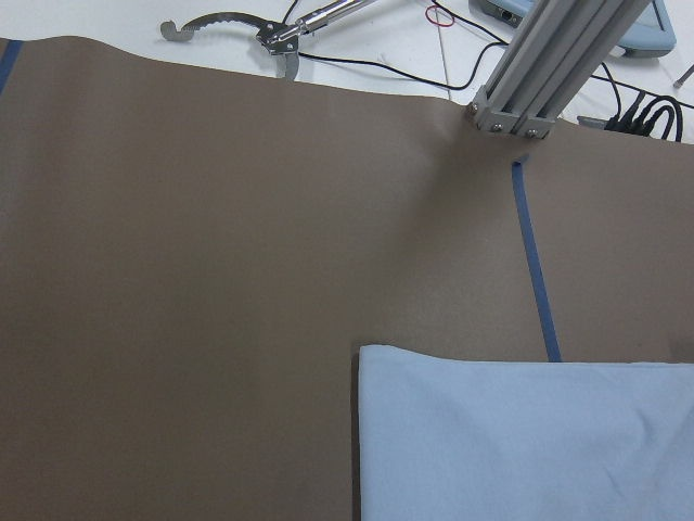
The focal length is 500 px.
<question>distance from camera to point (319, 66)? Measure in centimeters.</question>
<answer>59 centimeters</answer>
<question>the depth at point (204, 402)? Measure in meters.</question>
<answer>0.29 meters</answer>
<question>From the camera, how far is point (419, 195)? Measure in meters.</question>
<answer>0.39 meters</answer>
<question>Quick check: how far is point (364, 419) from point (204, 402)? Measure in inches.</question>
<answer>4 inches</answer>
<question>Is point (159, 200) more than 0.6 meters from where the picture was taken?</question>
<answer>No</answer>
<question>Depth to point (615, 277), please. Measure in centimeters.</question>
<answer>39 centimeters</answer>
